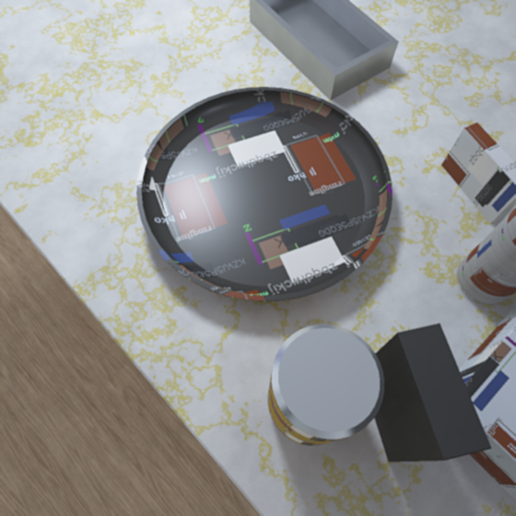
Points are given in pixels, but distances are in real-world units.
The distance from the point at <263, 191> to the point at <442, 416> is 28.4 cm.
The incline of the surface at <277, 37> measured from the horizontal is 90 degrees.
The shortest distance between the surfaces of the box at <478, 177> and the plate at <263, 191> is 7.4 cm.
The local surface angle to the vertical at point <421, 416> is 0 degrees.
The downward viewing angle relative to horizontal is 65 degrees.
